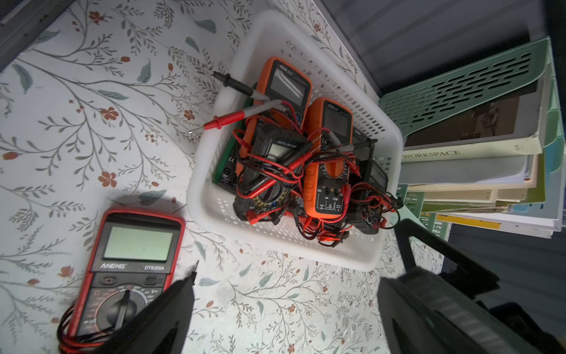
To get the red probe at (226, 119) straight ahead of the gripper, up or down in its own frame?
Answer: Up.
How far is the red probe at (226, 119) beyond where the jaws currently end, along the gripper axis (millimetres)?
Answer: ~146 millimetres.
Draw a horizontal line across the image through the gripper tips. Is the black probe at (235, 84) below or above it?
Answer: Above.
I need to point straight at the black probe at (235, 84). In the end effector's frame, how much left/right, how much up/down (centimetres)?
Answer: Left: 4.9 centimetres, up: 7.5 centimetres.
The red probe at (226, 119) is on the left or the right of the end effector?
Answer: Left.
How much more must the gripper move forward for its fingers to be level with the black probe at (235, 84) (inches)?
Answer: ~6.6 inches.
